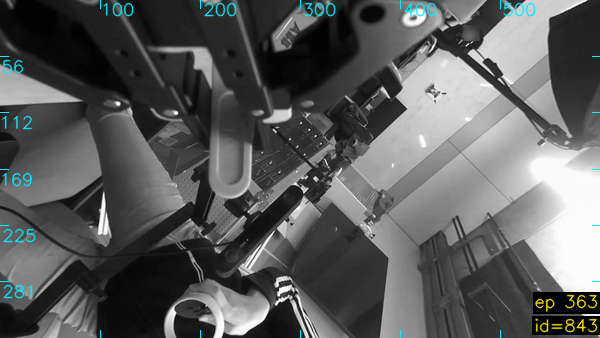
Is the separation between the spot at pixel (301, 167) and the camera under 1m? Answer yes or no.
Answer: no
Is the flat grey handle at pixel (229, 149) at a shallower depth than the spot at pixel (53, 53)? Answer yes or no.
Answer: no
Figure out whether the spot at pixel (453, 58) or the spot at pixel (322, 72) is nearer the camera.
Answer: spot at pixel (322, 72)
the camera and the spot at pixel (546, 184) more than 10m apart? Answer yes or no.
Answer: no
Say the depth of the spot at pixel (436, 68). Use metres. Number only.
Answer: 4.87
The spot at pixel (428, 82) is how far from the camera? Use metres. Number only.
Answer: 4.92
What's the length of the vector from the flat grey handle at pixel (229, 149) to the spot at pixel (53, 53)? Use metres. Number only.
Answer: 0.07
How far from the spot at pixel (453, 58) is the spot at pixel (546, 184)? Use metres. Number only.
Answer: 2.19
